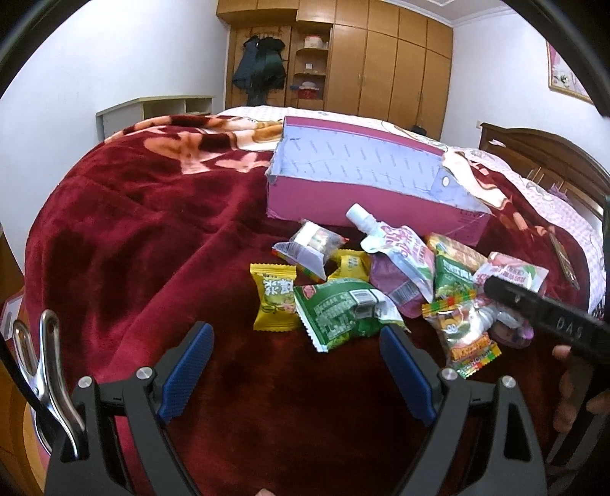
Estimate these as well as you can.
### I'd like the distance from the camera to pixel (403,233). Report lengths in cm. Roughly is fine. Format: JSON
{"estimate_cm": 18}

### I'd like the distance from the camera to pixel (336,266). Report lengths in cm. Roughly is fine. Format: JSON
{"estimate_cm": 19}

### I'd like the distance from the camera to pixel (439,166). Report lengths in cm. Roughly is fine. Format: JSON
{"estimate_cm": 32}

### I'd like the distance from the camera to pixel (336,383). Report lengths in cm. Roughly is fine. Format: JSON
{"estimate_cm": 12}

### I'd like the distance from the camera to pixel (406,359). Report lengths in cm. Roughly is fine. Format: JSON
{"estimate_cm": 8}

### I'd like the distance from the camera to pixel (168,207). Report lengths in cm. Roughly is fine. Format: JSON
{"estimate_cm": 21}

